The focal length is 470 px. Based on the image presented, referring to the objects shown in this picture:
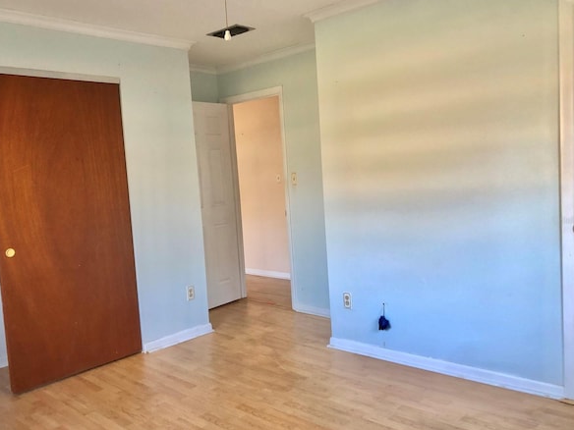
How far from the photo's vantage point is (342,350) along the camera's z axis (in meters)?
3.48

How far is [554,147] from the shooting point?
2.50m

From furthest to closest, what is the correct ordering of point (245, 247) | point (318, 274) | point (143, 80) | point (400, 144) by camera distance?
point (245, 247) > point (318, 274) > point (143, 80) > point (400, 144)

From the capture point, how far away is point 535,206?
8.50ft

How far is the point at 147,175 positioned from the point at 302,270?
1.72m

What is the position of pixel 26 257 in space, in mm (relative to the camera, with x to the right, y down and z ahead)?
(-1702, 279, 3059)

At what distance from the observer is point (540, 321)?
2.63 metres

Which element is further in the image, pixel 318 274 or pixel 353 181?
pixel 318 274

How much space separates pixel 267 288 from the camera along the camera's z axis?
562 cm

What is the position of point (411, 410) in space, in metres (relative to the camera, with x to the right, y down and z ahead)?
(0.68, 1.07, 2.57)

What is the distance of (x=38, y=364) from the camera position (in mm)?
3136

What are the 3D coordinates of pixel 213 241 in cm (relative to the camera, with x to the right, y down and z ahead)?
(-76, 28, 487)

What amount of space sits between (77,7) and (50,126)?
30.9 inches

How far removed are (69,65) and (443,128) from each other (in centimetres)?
251

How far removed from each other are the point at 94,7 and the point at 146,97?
0.82 m

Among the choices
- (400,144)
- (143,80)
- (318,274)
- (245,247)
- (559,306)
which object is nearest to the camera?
(559,306)

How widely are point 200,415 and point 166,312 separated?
1.31 metres

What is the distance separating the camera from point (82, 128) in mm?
3313

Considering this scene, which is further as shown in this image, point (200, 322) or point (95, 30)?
point (200, 322)

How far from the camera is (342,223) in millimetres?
3423

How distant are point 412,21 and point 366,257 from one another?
1.57 meters

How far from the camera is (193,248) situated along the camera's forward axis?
400 centimetres
